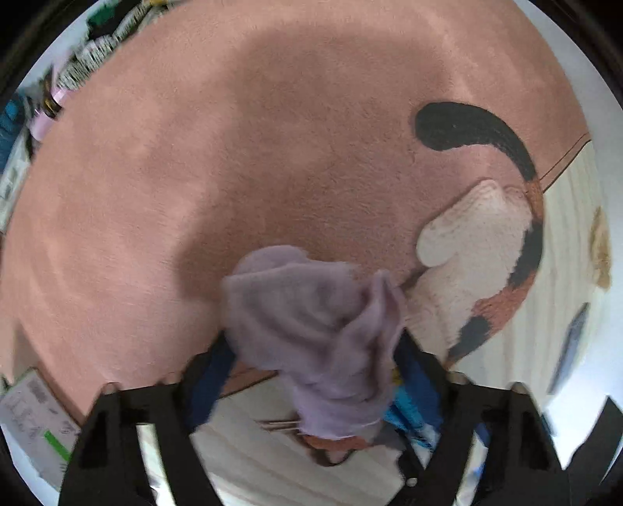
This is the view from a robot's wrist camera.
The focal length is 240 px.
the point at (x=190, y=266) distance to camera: 10.1cm.
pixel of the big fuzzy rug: (x=273, y=156)
